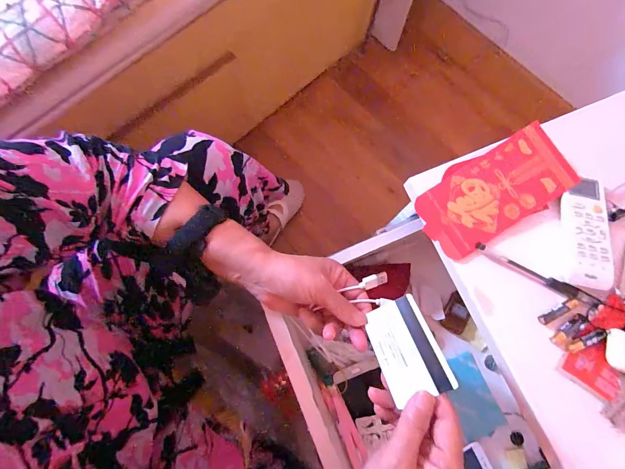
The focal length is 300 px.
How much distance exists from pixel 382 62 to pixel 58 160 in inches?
38.01

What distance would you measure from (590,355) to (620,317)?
54mm

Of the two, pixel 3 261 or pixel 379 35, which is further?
pixel 379 35

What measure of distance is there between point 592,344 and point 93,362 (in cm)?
50.5

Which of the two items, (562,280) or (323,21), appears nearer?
(562,280)

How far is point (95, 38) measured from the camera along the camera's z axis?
405 mm

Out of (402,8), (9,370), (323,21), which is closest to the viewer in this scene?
(9,370)

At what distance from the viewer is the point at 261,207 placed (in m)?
0.592

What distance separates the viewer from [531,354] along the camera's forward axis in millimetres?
317

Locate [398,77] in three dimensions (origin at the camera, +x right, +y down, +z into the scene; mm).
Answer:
(286, -520, 1009)

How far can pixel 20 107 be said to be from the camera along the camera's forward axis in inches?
15.38

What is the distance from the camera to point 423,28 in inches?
34.99

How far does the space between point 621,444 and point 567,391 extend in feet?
0.196

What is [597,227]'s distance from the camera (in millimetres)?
329

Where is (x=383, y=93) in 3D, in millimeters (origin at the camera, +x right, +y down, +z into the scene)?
(241, -480, 1032)

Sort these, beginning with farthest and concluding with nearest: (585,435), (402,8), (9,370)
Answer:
(402,8) > (585,435) > (9,370)

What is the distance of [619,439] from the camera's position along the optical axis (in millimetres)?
293

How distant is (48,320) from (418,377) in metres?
0.336

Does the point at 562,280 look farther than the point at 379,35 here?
No

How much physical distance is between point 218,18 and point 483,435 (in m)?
0.743

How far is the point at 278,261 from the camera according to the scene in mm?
300

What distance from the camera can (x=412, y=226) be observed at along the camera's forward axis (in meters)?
0.417

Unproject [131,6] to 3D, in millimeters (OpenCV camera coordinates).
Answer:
(-256, -322, 431)
